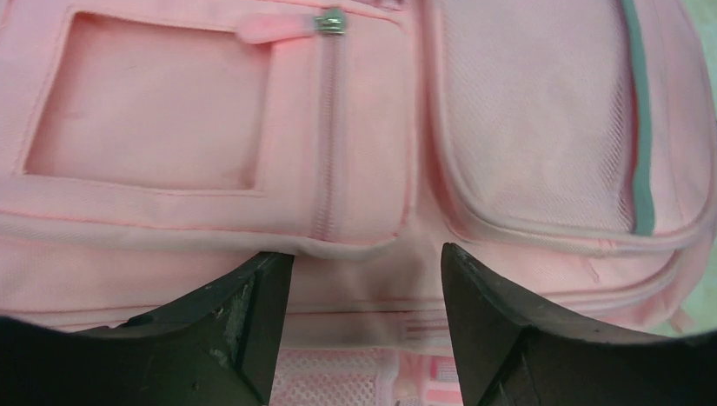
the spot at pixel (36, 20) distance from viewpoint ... 15 cm.
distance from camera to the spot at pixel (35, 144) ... 14 cm.
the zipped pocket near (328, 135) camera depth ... 15 cm.
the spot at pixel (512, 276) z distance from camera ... 16 cm.
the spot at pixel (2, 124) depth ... 13 cm.
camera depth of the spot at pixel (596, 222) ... 15 cm.
